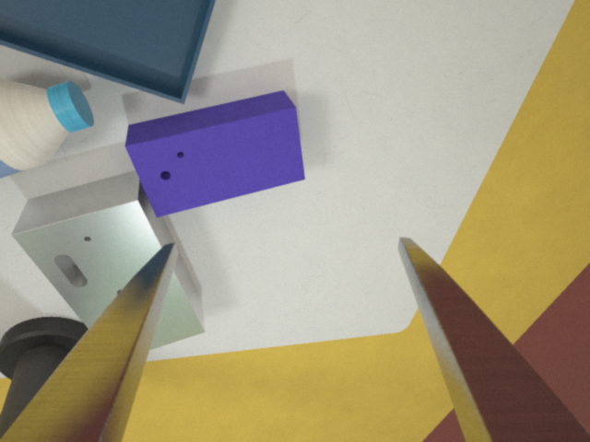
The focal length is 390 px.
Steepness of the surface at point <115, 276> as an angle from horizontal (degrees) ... 0
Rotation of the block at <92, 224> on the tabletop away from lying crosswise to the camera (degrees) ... 81
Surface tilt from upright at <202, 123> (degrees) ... 1
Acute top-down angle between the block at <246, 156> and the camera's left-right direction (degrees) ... 7
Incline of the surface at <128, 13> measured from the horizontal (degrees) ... 0
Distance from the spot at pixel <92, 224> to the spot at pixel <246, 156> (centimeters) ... 12
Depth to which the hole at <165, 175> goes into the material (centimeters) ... 1
